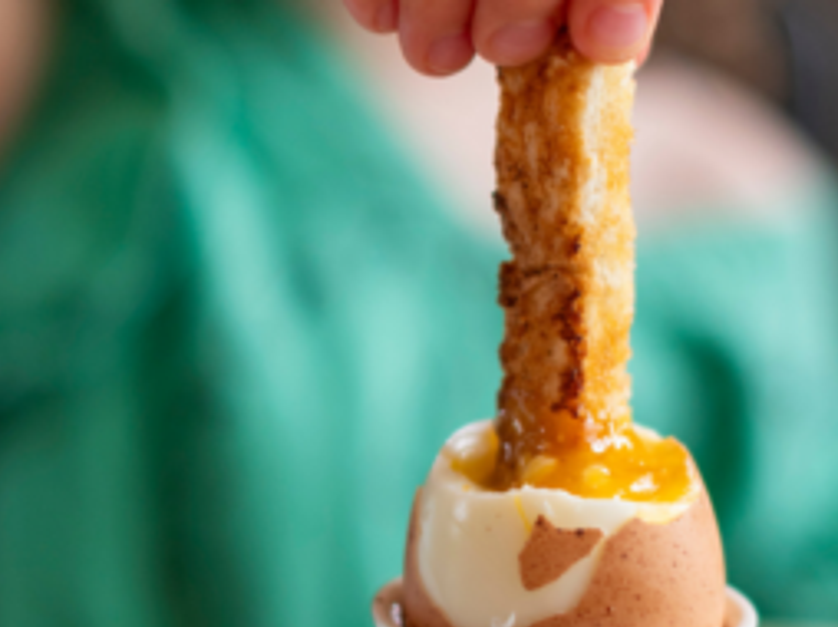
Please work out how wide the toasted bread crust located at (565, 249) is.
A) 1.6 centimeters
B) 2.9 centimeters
A) 1.6 centimeters
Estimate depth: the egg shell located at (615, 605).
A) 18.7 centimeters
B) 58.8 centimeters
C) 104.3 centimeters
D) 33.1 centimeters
D) 33.1 centimeters
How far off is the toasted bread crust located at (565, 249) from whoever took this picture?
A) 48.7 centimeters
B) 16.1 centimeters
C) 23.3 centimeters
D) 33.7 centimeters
D) 33.7 centimeters
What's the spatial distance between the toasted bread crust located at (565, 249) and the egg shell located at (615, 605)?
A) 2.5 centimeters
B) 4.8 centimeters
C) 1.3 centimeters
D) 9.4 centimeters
B) 4.8 centimeters
